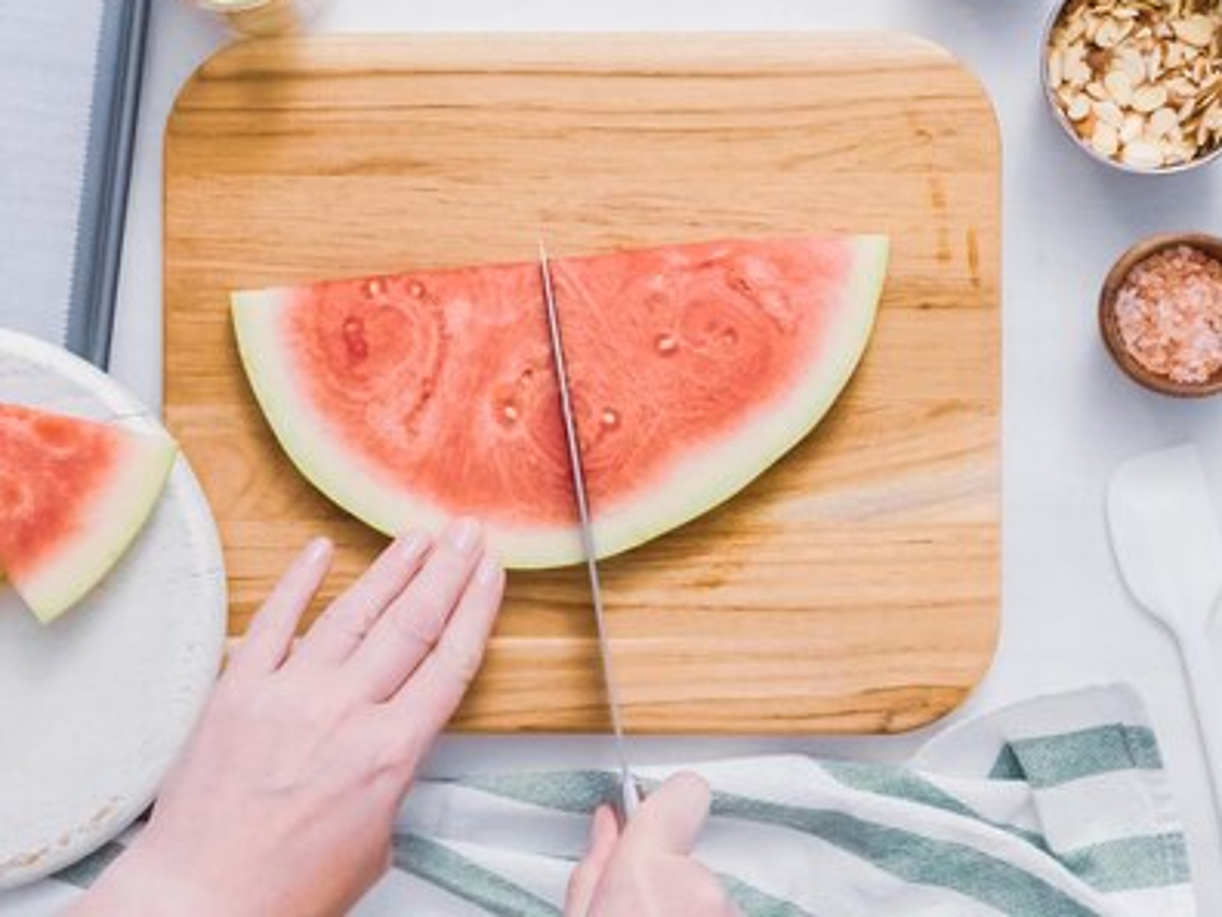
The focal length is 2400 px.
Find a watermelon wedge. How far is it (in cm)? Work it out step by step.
Position in the image: (492, 393)
Edge pixels: (270, 418), (862, 350)
Size in pixels = √((862 − 270)² + (418 − 350)²) = 596 px
Actual size ≈ 23.8 cm
Depth = focal length × actual size ÷ size in pixels = 2400 × 23.8 ÷ 596 = 95.8 cm
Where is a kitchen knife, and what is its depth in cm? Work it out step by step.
Position in the image: (587, 548)
Edge pixels: (538, 245), (624, 819)
Size in pixels = √((624 − 538)² + (819 − 245)²) = 580 px
Actual size ≈ 22.9 cm
Depth = focal length × actual size ÷ size in pixels = 2400 × 22.9 ÷ 580 = 94.8 cm
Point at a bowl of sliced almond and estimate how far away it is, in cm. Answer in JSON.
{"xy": [1155, 63], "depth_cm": 95.8}
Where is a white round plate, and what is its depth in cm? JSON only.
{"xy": [1, 677], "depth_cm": 93.6}
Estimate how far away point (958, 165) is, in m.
0.97
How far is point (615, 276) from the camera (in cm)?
96.4
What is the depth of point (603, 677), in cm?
96.4
